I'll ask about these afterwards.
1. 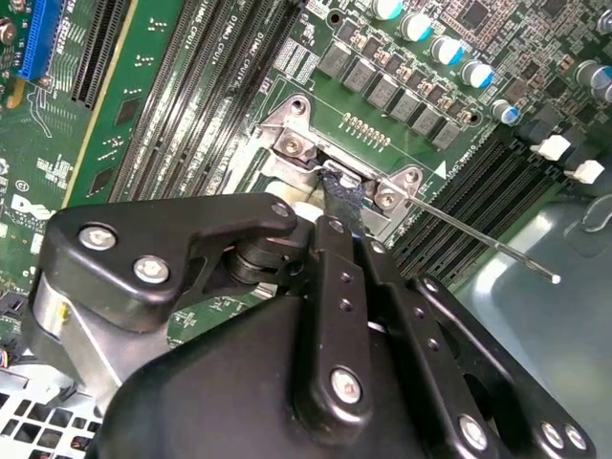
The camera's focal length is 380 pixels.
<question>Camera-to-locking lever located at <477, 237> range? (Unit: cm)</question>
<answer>around 17.2 cm</answer>
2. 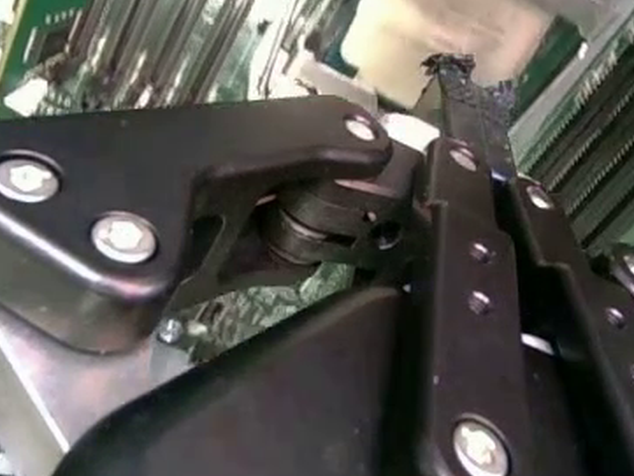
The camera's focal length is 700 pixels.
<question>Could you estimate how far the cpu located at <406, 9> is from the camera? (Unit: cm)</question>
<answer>around 15.8 cm</answer>
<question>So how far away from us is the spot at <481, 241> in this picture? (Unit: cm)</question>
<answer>around 9.4 cm</answer>
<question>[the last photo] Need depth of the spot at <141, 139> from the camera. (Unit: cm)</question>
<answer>around 8.7 cm</answer>
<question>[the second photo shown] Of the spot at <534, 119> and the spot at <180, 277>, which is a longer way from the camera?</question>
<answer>the spot at <534, 119></answer>
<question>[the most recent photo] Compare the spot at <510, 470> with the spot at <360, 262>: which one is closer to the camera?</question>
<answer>the spot at <510, 470></answer>
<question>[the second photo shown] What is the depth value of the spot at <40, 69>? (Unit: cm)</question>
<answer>around 16.4 cm</answer>
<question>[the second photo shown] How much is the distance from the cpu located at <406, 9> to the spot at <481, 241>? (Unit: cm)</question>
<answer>around 8.3 cm</answer>
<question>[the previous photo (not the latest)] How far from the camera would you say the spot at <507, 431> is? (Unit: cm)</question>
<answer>around 8.4 cm</answer>
